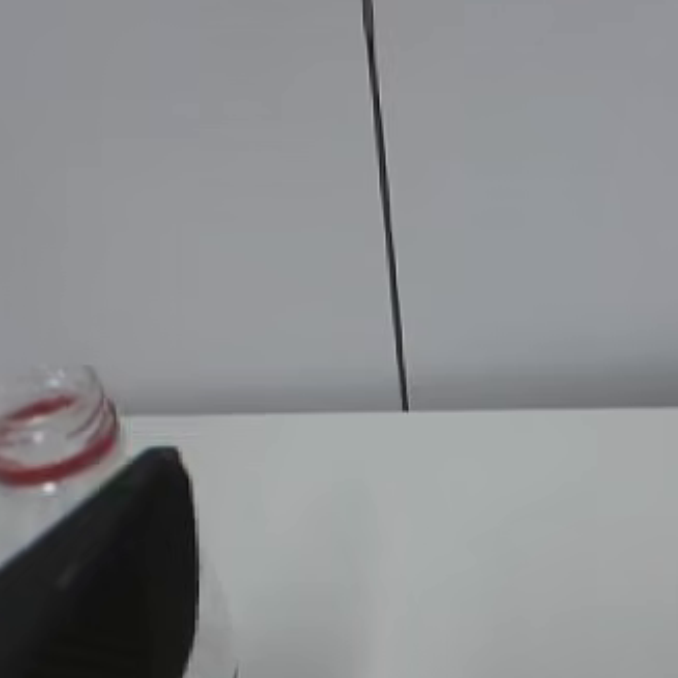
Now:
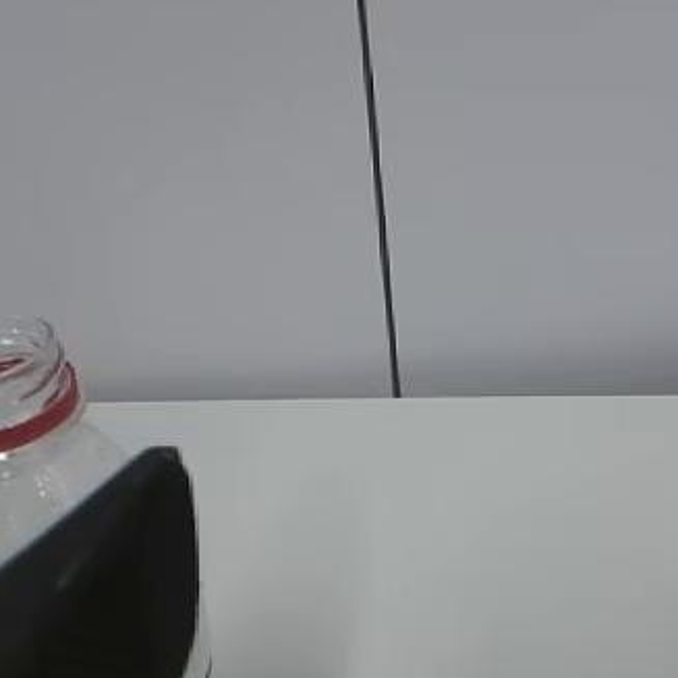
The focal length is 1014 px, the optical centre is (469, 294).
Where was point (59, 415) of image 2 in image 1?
[102, 451]
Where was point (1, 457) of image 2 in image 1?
[50, 489]
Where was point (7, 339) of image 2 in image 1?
[53, 380]
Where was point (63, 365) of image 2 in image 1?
[105, 405]
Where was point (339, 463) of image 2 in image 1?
[350, 474]
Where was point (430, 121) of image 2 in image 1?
[438, 143]
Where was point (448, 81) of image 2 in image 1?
[456, 106]
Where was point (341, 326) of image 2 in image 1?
[351, 340]
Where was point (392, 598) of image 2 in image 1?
[404, 606]
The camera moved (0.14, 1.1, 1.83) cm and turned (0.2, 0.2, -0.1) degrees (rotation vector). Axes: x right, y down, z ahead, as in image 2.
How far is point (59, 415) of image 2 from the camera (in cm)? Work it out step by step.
In image 1: (102, 451)
Lens distortion: small
Corrected for the turn = (102, 451) rotated by (-0.2, -0.2, 0.1) degrees = (98, 454)
Shift in x = 98 − 59 = 39 px
Pixels from centre = 98 − 469 = -371 px
Depth = (focal length × move right − pixels from centre × move ahead) / shift = (1014 × 0.14 − (-371) × 1.83) / 39 = (141.96 − (-678.93)) / 39 = 820.89 / 39 = 21.0 cm
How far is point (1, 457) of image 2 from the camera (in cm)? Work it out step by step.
In image 1: (50, 489)
Lens distortion: small
Corrected for the turn = (50, 489) rotated by (-0.2, -0.2, 0.1) degrees = (45, 492)
Shift in x = 45 − 1 = 44 px
Pixels from centre = 45 − 469 = -424 px
Depth = (focal length × move right − pixels from centre × move ahead) / shift = (1014 × 0.14 − (-424) × 1.83) / 44 = (141.96 − (-775.92)) / 44 = 917.88 / 44 = 20.9 cm
